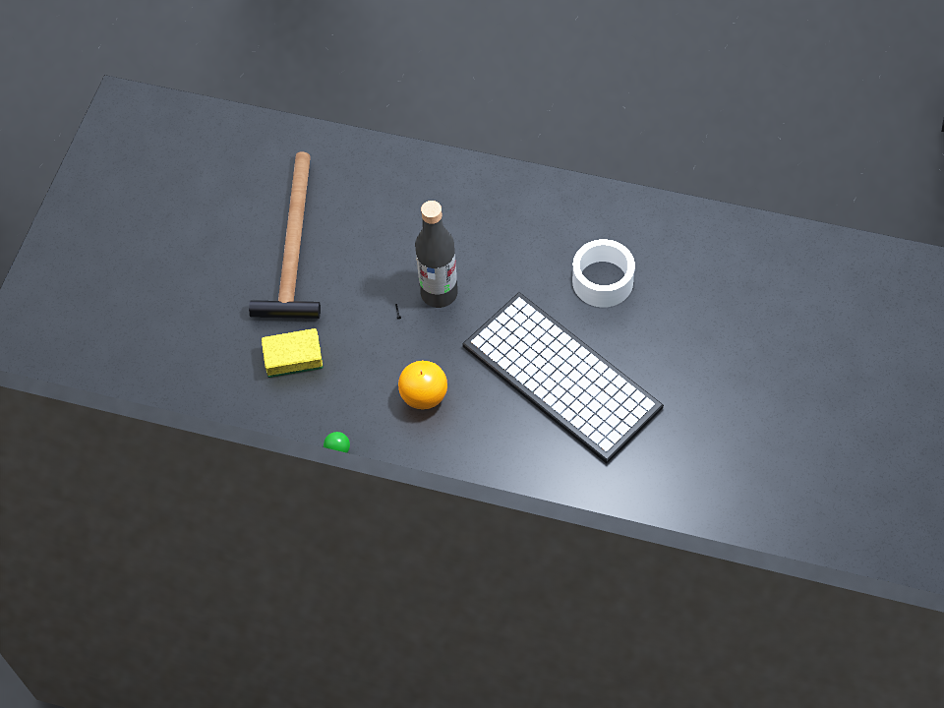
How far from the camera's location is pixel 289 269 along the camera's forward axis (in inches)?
107.34

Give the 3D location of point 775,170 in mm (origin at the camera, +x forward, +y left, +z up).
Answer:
(3913, -697, 421)

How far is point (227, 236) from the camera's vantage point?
2.794m

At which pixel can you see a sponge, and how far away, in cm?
[292, 353], 264.0 cm

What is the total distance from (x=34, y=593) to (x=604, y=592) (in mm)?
1087

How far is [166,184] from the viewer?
285.1 cm

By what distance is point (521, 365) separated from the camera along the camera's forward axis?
2.634 metres

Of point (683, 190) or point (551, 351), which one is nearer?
point (551, 351)

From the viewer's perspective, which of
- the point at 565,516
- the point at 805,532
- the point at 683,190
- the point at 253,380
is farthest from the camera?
the point at 683,190

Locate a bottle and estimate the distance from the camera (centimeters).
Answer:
[436, 259], 259.1 centimeters

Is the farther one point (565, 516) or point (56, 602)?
point (56, 602)

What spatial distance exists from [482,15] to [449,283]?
66.00 inches

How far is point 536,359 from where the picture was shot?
2.638m

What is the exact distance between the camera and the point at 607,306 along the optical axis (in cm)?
269.9

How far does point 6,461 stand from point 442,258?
28.48 inches

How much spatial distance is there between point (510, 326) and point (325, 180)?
1.409 feet

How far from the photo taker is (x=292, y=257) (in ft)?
8.988

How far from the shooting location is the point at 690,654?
217.5cm

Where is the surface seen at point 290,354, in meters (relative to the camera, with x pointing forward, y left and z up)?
(2.639, 0.281, -0.001)
